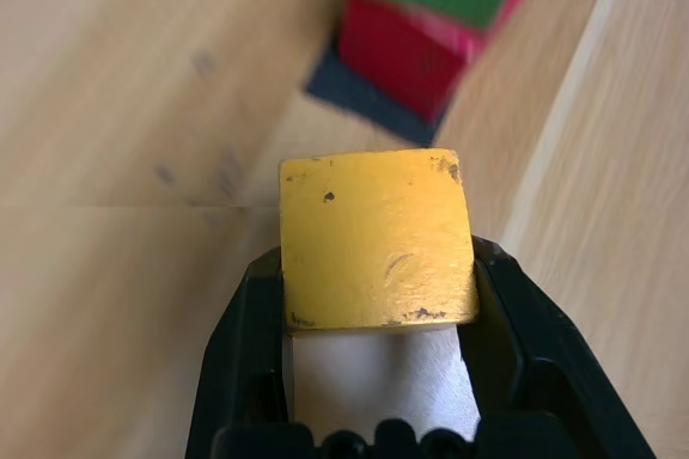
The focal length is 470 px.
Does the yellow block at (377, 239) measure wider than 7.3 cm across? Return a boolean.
false
